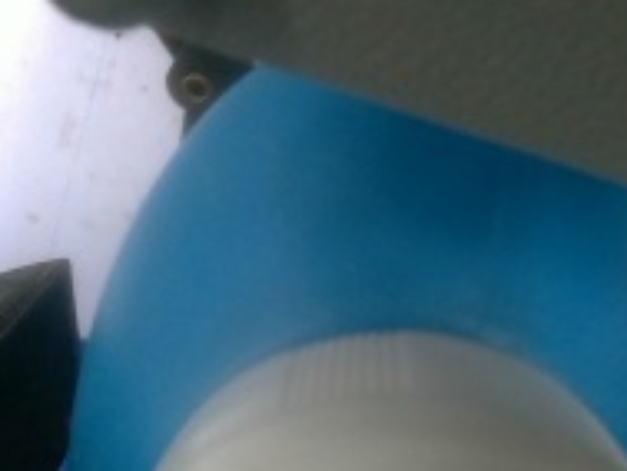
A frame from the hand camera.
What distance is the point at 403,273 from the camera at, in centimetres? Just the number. 7
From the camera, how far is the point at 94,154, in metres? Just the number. 0.33
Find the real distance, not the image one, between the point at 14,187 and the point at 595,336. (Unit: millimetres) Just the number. 315
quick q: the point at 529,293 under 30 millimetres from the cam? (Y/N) N.
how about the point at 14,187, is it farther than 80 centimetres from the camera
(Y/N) N.
